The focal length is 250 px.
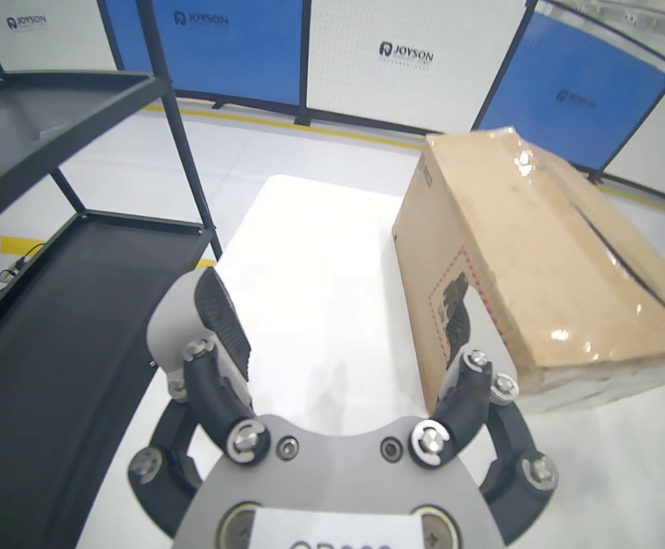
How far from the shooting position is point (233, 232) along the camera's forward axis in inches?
47.65

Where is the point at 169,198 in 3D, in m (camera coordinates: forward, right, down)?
(1.287, -0.908, -0.408)

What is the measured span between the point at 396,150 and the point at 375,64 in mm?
642

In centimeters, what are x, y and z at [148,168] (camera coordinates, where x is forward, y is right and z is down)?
(141.6, -113.3, -63.3)

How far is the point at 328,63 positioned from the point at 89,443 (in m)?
2.397

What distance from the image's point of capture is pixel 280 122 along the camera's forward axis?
2.067 metres

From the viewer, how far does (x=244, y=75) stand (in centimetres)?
186.2

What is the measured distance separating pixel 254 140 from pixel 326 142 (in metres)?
0.553

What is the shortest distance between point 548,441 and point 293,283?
0.356 m

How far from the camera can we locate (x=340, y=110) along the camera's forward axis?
2.081 meters

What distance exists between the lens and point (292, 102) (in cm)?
201.6

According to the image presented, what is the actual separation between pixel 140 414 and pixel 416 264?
343 mm

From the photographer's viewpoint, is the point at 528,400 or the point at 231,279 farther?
the point at 231,279

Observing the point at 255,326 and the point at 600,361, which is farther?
the point at 255,326

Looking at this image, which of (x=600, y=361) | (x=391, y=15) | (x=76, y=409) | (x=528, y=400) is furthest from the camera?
(x=391, y=15)

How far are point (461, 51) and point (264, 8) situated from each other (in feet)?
4.693

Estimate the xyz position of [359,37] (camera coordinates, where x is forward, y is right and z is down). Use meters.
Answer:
(1.690, 0.143, -1.705)

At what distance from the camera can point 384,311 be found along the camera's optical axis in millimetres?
342

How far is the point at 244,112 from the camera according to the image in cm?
209.8

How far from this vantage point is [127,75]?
385 millimetres

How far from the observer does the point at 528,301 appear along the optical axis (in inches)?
6.59

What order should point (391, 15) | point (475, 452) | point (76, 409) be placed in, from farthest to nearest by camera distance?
1. point (391, 15)
2. point (76, 409)
3. point (475, 452)

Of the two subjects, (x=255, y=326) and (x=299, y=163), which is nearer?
(x=255, y=326)
